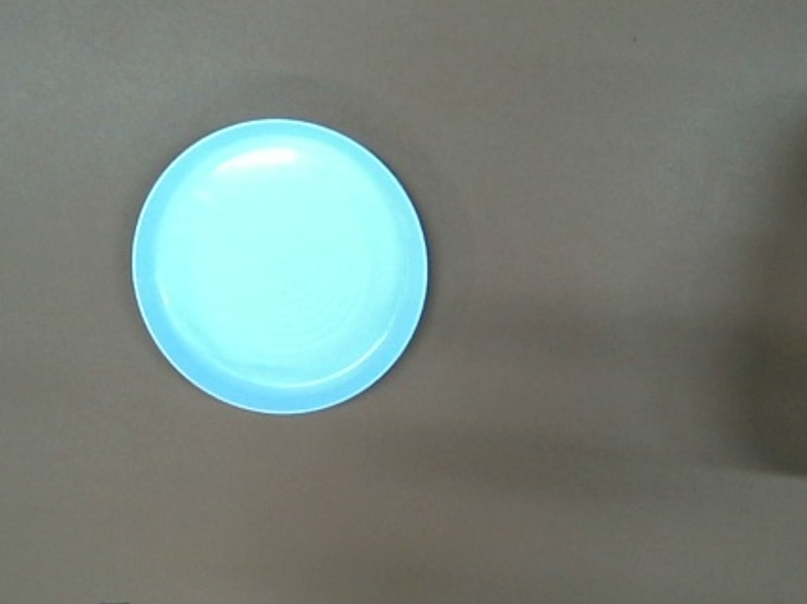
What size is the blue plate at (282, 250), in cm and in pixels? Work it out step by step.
Real size ≈ 18.4 cm
Edges: (133, 267), (426, 267)
Size in the image = 426 − 133 = 293 px
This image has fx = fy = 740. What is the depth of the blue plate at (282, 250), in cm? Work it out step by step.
Depth = focal length × real size / size in the image = 740 × 18.4 / 293 = 46.5 cm
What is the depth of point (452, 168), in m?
0.467
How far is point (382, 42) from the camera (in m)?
0.448
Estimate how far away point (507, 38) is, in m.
0.450
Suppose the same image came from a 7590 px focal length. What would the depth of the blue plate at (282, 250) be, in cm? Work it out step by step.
Depth = focal length × real size / size in the image = 7590 × 18.4 / 293 = 476.6 cm
